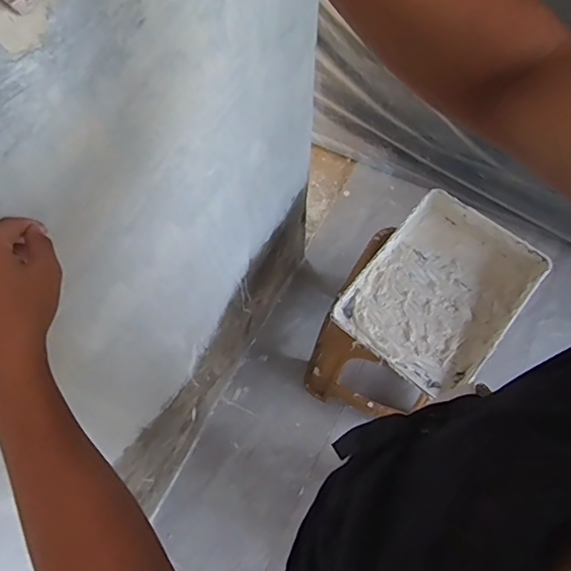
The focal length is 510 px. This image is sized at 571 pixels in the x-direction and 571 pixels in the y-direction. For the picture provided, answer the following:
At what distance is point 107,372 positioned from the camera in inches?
29.06

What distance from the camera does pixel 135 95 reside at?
1.628 feet

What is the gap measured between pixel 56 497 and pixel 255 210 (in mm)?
711

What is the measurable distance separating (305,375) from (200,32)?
3.190 ft

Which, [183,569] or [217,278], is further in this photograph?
[183,569]

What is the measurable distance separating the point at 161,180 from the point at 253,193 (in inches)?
13.07

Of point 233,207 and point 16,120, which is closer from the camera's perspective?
point 16,120

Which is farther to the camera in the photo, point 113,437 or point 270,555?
point 270,555

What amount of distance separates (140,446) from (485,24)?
2.817 ft

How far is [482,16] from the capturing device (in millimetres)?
290

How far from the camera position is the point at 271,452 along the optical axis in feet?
4.35

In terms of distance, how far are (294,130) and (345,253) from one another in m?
0.65

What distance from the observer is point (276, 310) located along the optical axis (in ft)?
4.83

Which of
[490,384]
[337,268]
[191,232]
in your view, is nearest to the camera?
[191,232]

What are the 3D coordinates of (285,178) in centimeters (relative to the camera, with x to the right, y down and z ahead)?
(0.1, -22.3, 106.0)

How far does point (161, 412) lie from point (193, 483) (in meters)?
0.41

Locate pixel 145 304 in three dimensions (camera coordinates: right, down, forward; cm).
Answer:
(-20.1, 2.7, 73.4)

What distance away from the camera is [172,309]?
2.711ft

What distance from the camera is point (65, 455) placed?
0.34 meters

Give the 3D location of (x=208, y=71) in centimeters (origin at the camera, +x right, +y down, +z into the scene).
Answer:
(-8.9, -24.6, 58.6)

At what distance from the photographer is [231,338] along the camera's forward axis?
1215mm

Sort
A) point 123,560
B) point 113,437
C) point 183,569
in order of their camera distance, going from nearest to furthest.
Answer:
point 123,560 → point 113,437 → point 183,569

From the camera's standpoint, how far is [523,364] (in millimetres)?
1350
